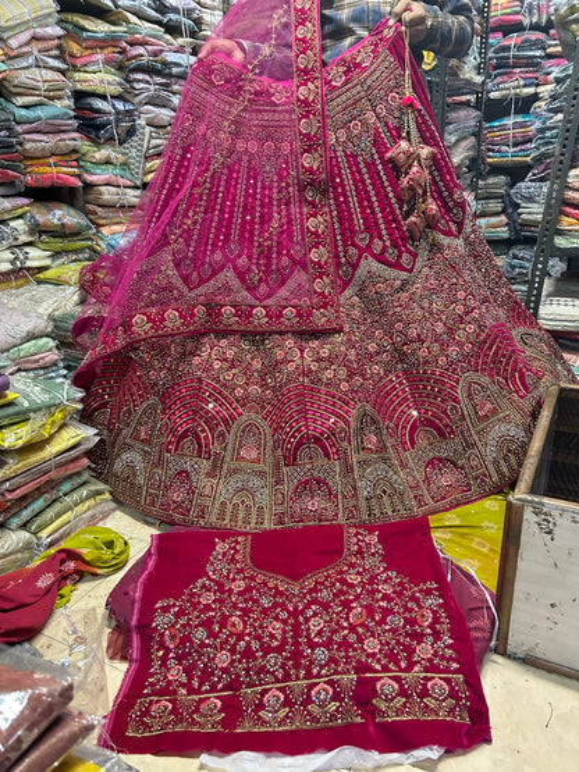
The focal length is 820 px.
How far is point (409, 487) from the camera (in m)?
1.586
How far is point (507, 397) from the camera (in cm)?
164.9
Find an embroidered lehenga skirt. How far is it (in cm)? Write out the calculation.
Location: (336, 377)
Opposite edges: (248, 527), (402, 47)
Span in pixels = √((402 - 248)² + (527 - 47)²) = 504 px
True span ≈ 103.7 cm
Distance from the camera = focal length · true span / span in pixels = 820 · 103.7 / 504 = 168.7 cm
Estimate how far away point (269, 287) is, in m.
1.694
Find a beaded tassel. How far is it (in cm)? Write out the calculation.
Location: (415, 160)
Opposite edges: (404, 24), (421, 235)
Span in pixels = √((421 - 404)² + (235 - 24)²) = 212 px
True span ≈ 43.5 cm
Distance from the camera = focal length · true span / span in pixels = 820 · 43.5 / 212 = 168.3 cm
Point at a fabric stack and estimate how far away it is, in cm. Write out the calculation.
Location: (102, 107)
Opposite edges: (88, 15), (113, 224)
Span in pixels = √((113 - 88)² + (224 - 15)²) = 210 px
True span ≈ 61.9 cm
Distance from the camera = focal length · true span / span in pixels = 820 · 61.9 / 210 = 241.7 cm
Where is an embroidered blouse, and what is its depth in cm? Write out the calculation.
Location: (297, 644)
Opposite edges: (132, 647), (469, 641)
Span in pixels = √((469 - 132)² + (647 - 641)²) = 337 px
True span ≈ 53.8 cm
Distance from the camera = focal length · true span / span in pixels = 820 · 53.8 / 337 = 130.9 cm
